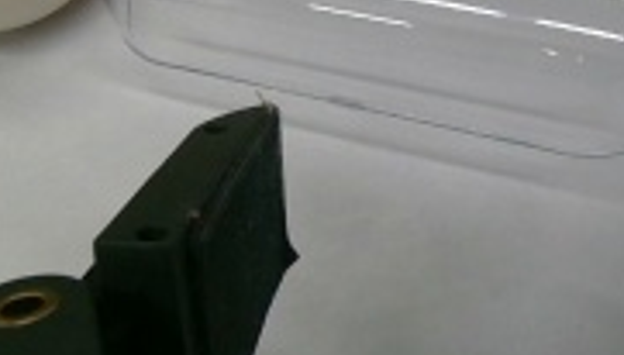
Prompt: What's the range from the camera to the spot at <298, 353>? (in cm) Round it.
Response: 13 cm

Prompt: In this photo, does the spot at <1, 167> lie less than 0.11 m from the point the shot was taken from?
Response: No

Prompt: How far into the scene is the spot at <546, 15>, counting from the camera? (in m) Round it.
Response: 0.15 m

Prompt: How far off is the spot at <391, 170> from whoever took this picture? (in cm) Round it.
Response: 14 cm

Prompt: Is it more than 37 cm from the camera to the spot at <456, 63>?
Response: No

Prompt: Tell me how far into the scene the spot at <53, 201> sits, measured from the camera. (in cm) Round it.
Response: 16 cm

